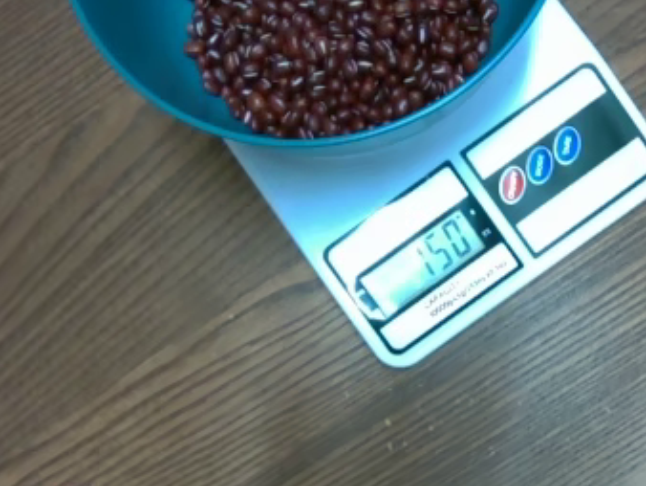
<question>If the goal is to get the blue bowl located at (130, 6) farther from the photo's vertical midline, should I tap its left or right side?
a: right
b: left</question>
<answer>a: right</answer>
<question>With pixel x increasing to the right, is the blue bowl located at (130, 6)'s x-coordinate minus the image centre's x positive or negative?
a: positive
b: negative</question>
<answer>b: negative</answer>
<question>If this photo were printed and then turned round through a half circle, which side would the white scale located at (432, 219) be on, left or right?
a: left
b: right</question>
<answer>a: left</answer>
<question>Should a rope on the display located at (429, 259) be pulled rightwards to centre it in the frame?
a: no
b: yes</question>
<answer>a: no</answer>
